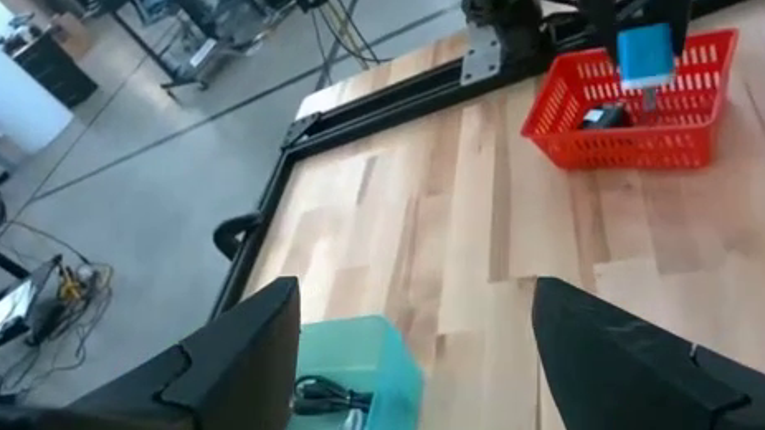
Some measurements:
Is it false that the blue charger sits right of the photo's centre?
no
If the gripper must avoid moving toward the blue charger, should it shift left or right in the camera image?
left
